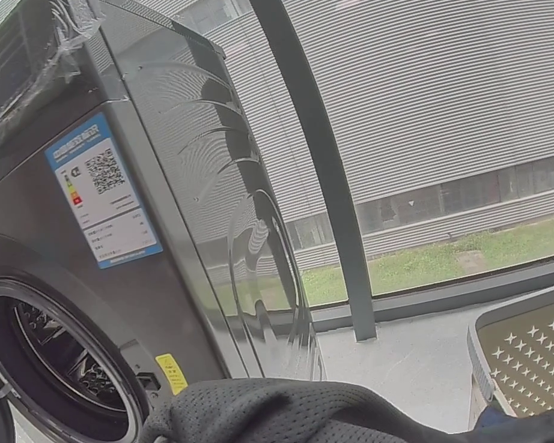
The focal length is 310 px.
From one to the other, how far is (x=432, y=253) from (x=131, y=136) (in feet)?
3.38

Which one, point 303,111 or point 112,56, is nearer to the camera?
point 112,56

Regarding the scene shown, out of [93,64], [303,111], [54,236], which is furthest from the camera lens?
[303,111]

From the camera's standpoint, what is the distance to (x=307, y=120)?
0.79 meters

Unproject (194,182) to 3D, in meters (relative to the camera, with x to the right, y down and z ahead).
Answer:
(-0.072, -0.037, 0.277)

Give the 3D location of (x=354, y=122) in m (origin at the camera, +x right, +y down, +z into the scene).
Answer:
(0.232, -0.288, 0.932)

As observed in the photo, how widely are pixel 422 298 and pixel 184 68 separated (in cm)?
96.3

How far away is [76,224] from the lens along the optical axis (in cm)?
21.9

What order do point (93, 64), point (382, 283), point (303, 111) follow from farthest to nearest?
point (382, 283)
point (303, 111)
point (93, 64)

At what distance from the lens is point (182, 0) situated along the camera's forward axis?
0.83m

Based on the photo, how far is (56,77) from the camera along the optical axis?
17.3cm

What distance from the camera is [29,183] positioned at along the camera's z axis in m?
0.21

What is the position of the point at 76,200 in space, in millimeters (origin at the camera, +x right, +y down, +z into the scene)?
(-154, -21, 212)

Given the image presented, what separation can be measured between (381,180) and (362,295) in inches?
13.65

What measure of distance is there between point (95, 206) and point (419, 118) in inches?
36.77

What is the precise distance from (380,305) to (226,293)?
86.2 centimetres

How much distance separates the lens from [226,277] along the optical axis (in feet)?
0.94

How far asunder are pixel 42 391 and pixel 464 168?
121.1cm

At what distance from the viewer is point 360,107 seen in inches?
36.09

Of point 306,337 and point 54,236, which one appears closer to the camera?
point 54,236

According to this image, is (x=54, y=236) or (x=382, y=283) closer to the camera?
(x=54, y=236)

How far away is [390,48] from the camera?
85.4cm

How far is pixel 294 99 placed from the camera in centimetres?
79.0
